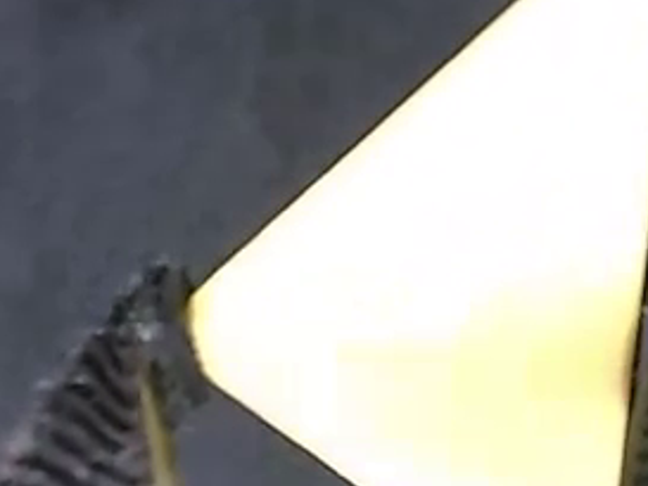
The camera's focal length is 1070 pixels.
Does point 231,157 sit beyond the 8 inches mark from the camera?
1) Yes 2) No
2
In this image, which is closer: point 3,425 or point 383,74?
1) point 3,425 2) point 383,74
2
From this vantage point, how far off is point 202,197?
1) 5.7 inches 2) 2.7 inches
1
